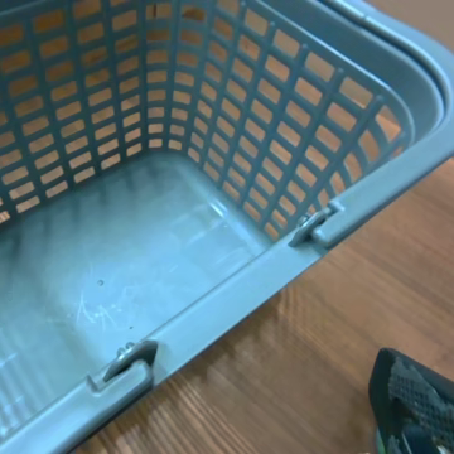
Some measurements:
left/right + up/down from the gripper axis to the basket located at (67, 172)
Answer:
4.3 in left / 2.8 in down.
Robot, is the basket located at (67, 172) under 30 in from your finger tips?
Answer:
Yes.
